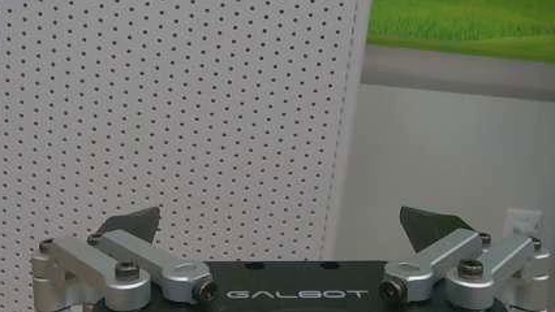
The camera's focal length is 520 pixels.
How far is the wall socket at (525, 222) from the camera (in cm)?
124.5
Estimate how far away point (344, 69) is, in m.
0.614
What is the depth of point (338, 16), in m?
0.600
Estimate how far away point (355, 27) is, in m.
0.607
